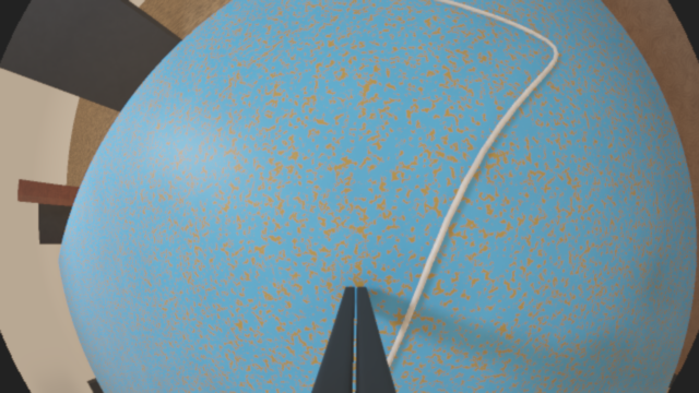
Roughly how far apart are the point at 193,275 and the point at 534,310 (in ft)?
0.888

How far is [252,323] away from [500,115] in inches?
9.20

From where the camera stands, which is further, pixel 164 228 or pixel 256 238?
pixel 164 228

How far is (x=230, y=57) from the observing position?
6.95 inches

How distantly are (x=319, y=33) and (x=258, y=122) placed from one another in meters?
0.090

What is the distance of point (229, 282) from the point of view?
6.17 inches

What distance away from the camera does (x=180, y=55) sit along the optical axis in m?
0.200

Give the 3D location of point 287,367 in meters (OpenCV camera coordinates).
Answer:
(-0.048, 0.133, 0.142)

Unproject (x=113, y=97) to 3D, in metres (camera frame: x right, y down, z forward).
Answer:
(-1.828, -0.764, 1.004)

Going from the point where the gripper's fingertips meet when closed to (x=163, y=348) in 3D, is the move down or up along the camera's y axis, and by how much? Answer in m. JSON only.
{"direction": "down", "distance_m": 0.127}

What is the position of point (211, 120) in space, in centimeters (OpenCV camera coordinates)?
(-12.2, -6.7, 17.3)

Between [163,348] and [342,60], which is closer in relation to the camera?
[342,60]

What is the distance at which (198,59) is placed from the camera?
0.620 ft

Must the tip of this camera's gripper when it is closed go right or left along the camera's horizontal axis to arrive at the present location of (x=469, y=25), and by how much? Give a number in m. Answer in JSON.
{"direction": "right", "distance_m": 0.092}

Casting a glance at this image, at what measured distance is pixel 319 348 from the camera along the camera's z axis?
139 millimetres

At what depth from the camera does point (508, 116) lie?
0.397 feet

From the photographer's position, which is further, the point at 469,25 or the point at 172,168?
the point at 172,168

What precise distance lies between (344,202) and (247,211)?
73mm

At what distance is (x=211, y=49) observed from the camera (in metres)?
0.186

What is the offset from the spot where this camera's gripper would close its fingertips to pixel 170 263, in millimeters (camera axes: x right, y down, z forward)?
(-178, 6, 40)

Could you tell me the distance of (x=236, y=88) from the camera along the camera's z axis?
170 mm

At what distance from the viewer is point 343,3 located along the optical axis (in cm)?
15.7

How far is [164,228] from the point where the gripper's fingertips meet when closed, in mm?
195

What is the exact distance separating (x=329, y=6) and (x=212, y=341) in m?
0.322

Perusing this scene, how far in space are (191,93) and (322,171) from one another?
175 mm
